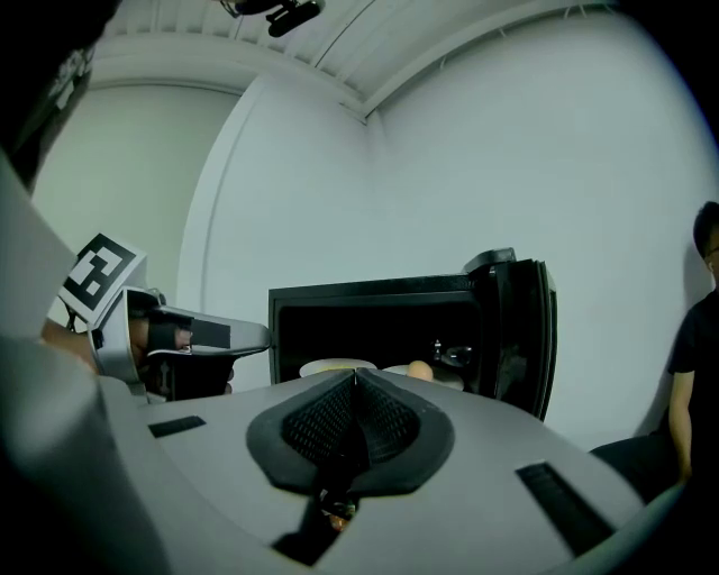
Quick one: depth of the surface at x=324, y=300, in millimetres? 262 millimetres
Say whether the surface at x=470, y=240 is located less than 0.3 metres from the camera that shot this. nope
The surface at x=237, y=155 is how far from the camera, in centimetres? 60.2 centimetres
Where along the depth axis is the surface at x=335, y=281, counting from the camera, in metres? 0.863 metres
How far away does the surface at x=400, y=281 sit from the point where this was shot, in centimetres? 21.8 centimetres
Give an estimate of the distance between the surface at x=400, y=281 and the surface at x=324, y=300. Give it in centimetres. 12.1 centimetres
